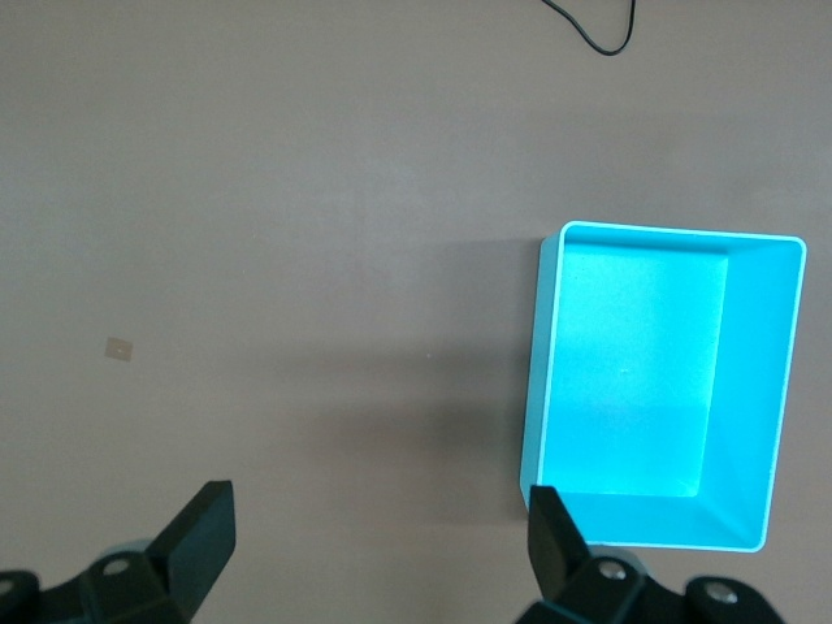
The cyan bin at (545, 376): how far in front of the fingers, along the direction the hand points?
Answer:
About 33.3cm
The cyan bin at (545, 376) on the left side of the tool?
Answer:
No
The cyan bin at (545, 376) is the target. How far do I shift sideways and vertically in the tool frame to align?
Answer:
Right by 13.9cm / down by 4.1cm
